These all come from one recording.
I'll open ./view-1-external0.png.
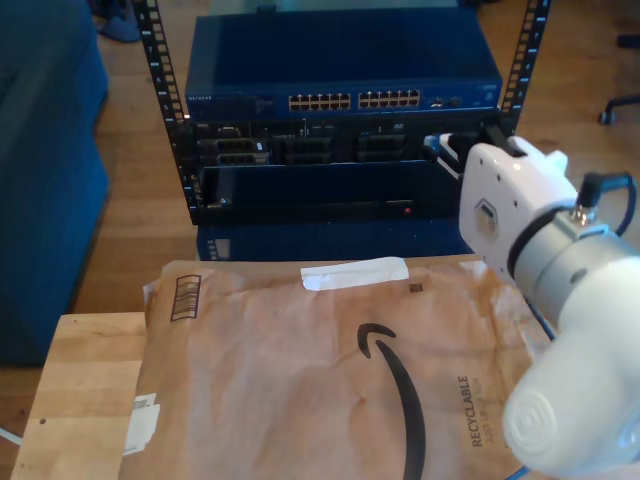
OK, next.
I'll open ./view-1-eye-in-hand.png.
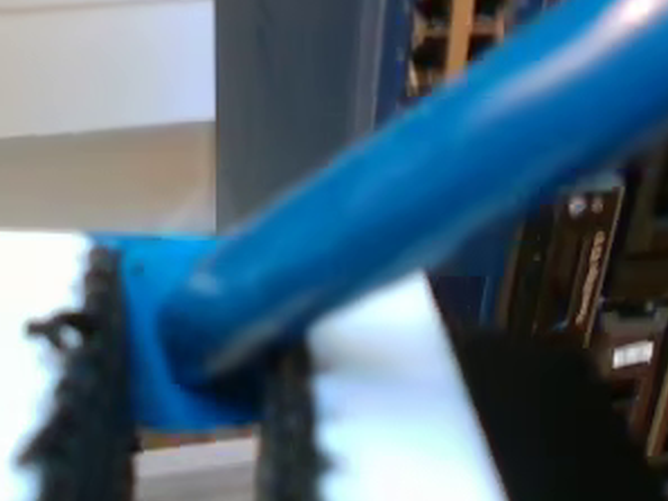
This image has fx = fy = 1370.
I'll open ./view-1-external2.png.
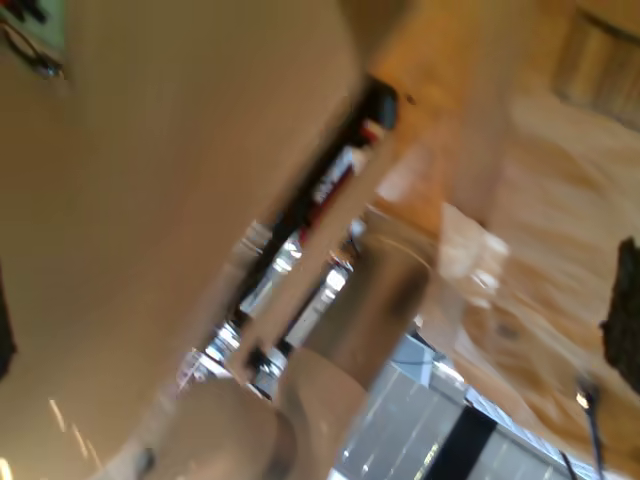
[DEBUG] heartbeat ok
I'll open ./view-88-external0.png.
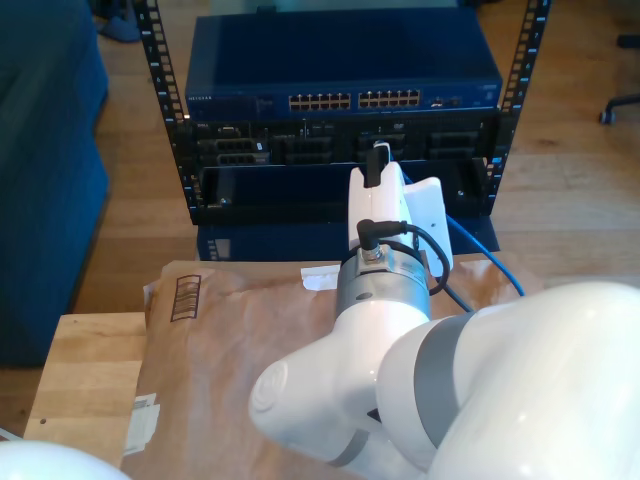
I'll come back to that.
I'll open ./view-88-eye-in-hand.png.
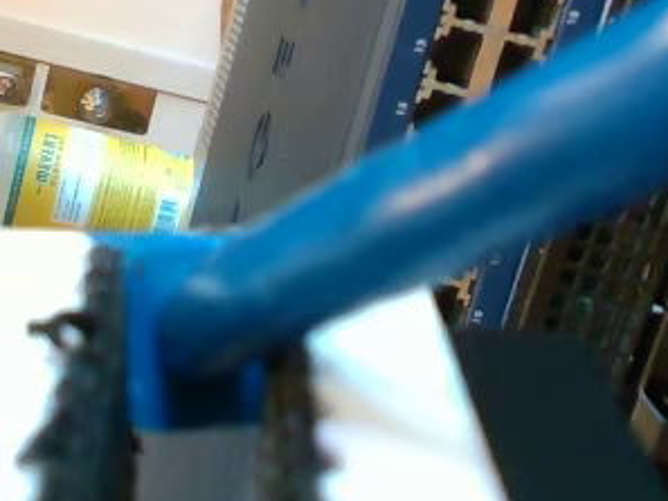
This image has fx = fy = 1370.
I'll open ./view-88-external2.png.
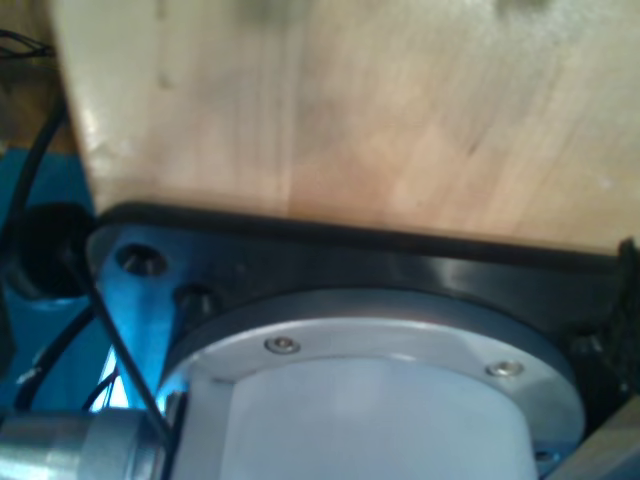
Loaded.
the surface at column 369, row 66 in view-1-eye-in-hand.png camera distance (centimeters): 36
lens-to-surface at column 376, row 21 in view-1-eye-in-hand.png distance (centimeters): 35
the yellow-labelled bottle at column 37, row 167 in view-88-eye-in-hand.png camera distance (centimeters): 78
